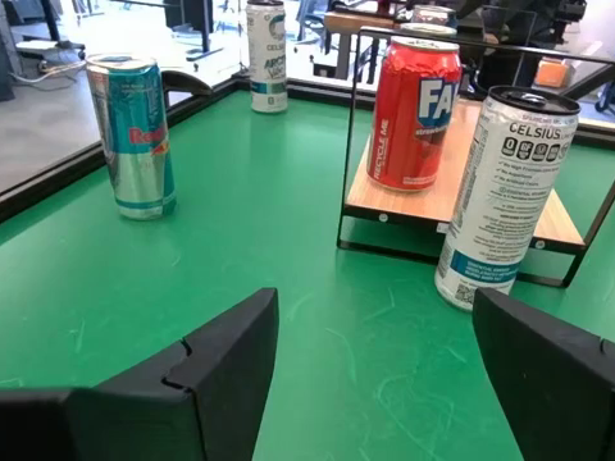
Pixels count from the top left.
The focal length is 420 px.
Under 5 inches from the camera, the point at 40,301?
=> No.
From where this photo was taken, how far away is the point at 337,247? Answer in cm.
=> Approximately 37.2 centimeters.
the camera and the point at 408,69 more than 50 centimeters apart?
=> No.
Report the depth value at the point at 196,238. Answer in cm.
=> Approximately 37.0 centimeters.
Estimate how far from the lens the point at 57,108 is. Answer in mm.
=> Approximately 2769 millimeters.
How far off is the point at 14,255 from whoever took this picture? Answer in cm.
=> Approximately 33.5 centimeters.
